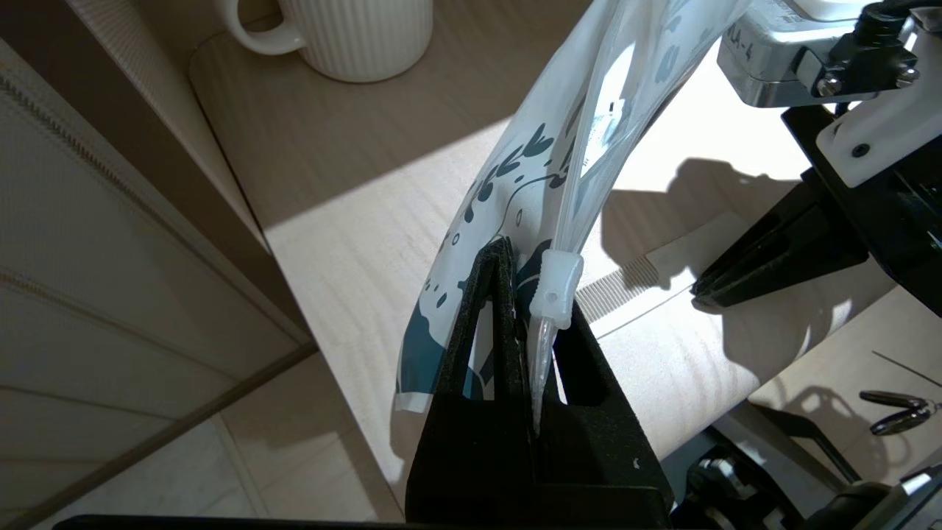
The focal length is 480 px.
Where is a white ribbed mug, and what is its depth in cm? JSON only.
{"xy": [358, 39], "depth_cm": 27.2}
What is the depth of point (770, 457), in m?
0.721
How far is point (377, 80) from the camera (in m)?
0.300
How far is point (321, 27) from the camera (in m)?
0.265
